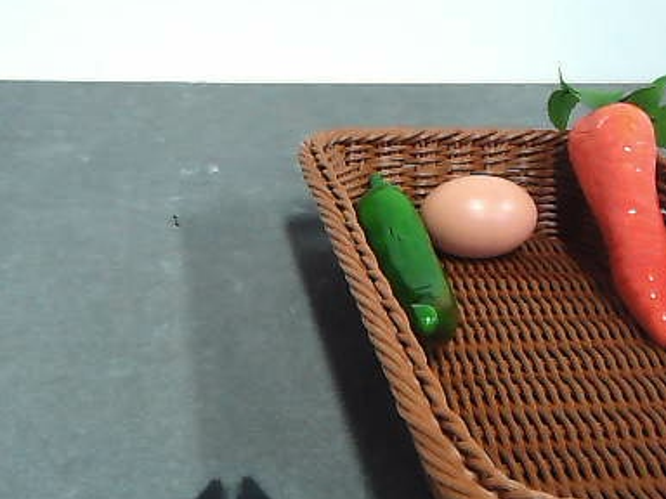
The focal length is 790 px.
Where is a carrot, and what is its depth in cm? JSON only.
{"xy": [626, 215], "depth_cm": 40.5}
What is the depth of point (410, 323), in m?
0.32
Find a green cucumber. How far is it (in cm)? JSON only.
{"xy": [410, 257], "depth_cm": 36.9}
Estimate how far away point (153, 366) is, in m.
0.37
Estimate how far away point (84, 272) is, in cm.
44.3
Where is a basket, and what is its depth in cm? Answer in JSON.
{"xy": [568, 414], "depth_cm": 33.5}
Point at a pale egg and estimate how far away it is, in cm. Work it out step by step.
Pixel: (479, 215)
Edges: (479, 175), (479, 257)
Size in pixels = 257 - 175 = 82 px
Actual size ≈ 4.6 cm
Distance = focal length · actual size / size in pixels = 790 · 4.6 / 82 = 44.3 cm
